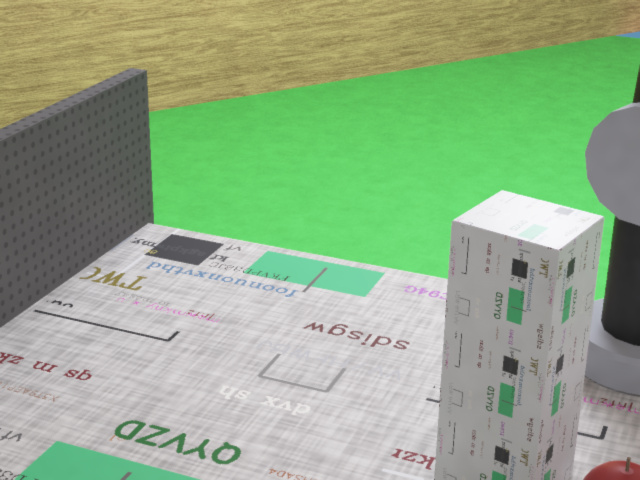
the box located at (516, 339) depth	76 centimeters
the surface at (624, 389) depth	95 centimeters
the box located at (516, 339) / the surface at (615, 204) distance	21 centimeters
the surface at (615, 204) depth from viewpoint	92 centimeters
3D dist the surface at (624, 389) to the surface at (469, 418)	21 centimeters
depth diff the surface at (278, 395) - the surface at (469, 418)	15 centimeters
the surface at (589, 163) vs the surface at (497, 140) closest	the surface at (589, 163)
